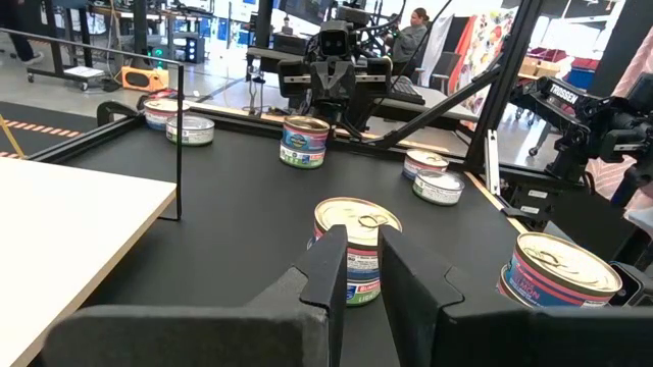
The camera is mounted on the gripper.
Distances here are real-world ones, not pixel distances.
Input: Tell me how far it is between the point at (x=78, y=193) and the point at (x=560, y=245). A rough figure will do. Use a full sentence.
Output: The actual distance between the point at (x=78, y=193) and the point at (x=560, y=245) is close to 49 cm.
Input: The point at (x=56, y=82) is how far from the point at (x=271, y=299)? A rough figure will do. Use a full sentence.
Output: A straight line from the point at (x=271, y=299) to the point at (x=56, y=82) would be 490 cm long.
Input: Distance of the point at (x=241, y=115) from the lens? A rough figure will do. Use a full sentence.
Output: The distance between the lens and the point at (x=241, y=115) is 79 cm.
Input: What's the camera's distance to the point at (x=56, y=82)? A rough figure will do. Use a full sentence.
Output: The point at (x=56, y=82) has a depth from the camera of 369 cm.
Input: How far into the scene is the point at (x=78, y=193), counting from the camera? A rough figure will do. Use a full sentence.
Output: The range from the camera to the point at (x=78, y=193) is 33 cm.
